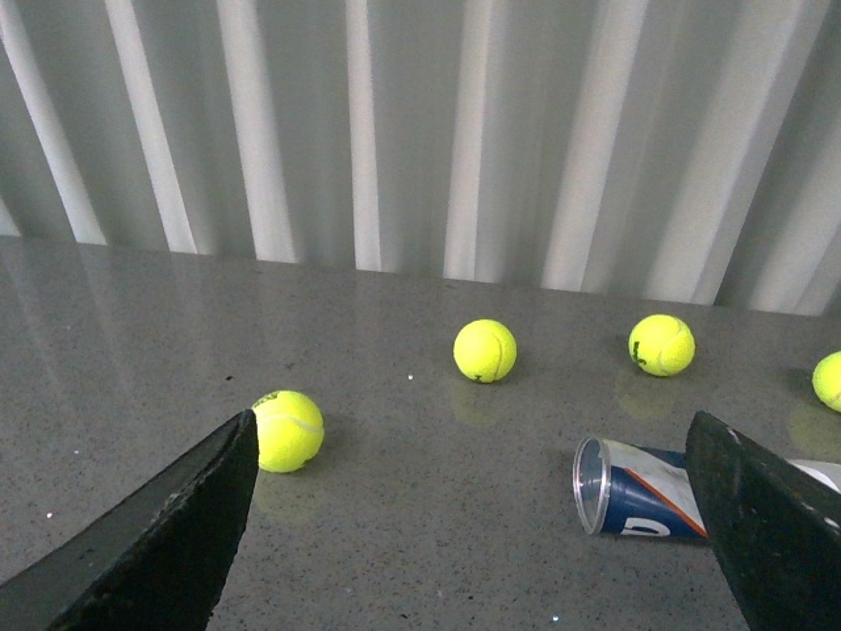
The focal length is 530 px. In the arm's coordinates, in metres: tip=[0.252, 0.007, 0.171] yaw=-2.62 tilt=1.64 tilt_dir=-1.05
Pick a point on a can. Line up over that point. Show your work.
Can: at (632, 489)
Where the gripper would land: below the image
Offset right in the image ≈ 0.149 m
Offset up in the image ≈ 0.201 m
Image right, in the arm's axes = (cos(yaw), sin(yaw)) = (cos(-2.62), sin(-2.62)) = (-0.867, -0.498)
Image up, in the arm's axes = (-sin(yaw), cos(yaw)) = (0.498, -0.867)
Move = offset right × image right + offset up × image up = 0.149 × (-0.867, -0.498) + 0.201 × (0.498, -0.867) = (-0.029, -0.248) m
New position = tip + move = (0.252, 0.007) + (-0.029, -0.248) = (0.223, -0.241) m
Length of the move = √((-0.029)² + (-0.248)²) = 0.250 m
Lined up before moving (within 0.02 m)? 0.250 ≥ 0.02, so no
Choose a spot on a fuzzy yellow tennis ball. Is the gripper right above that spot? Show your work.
Fuzzy yellow tennis ball: at (486, 345)
Where the gripper would land: below the image
Offset right in the image ≈ 0.065 m
Offset up in the image ≈ 0.390 m
Image right, in the arm's axes = (cos(yaw), sin(yaw)) = (cos(-2.62), sin(-2.62)) = (-0.867, -0.498)
Image up, in the arm's axes = (-sin(yaw), cos(yaw)) = (0.498, -0.867)
Move = offset right × image right + offset up × image up = 0.065 × (-0.867, -0.498) + 0.390 × (0.498, -0.867) = (0.138, -0.370) m
New position = tip + move = (0.252, 0.007) + (0.138, -0.370) = (0.390, -0.363) m
Length of the move = √(0.138² + (-0.370)²) = 0.395 m
Lined up (within 0.02 m)? 0.395 ≥ 0.02, so no
